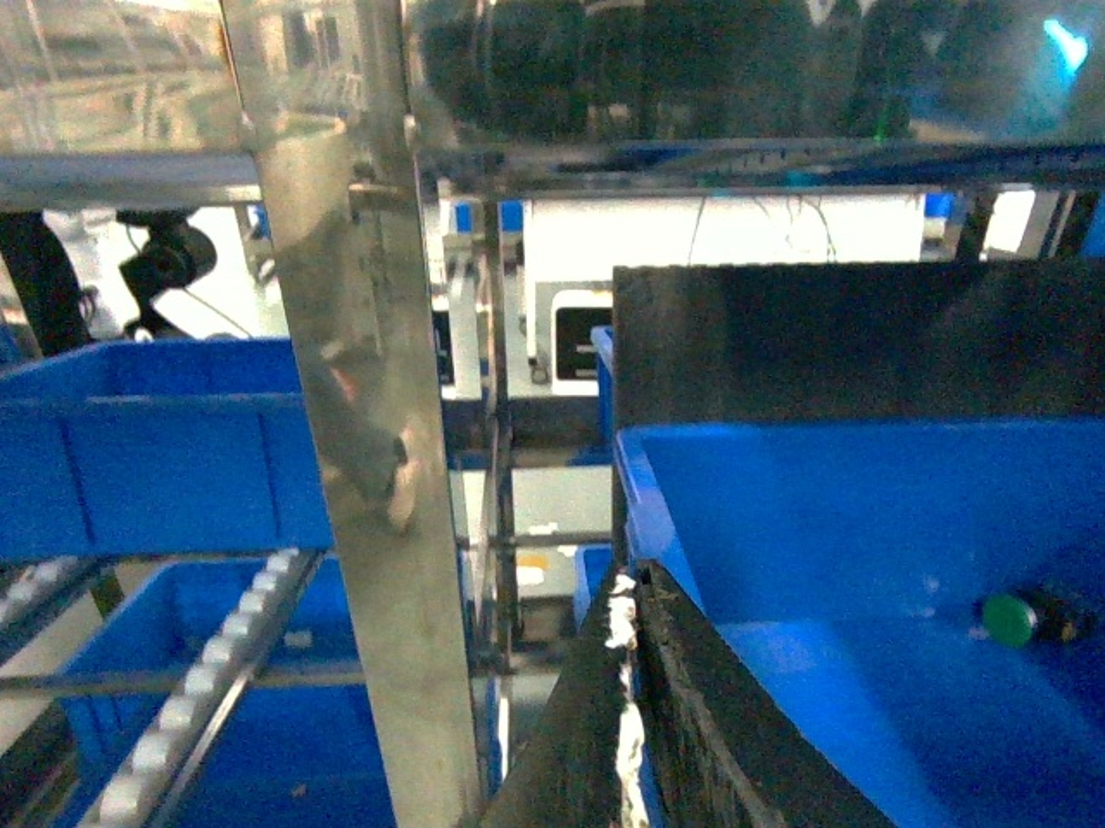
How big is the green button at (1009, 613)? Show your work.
Actual size: about 3.8 cm
Edge pixels: (999, 643), (1016, 597)
Size in the image = sqrt((1016 - 999)^2 + (643 - 597)^2) = 49 px
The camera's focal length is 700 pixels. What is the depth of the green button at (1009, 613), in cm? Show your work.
Depth = focal length * actual size / size in the image = 700 * 3.8 / 49 = 54.3 cm
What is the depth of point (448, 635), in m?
0.224
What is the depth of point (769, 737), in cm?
6.7
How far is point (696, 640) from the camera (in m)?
0.080
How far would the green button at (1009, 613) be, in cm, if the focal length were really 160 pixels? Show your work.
Depth = focal length * actual size / size in the image = 160 * 3.8 / 49 = 12.4 cm
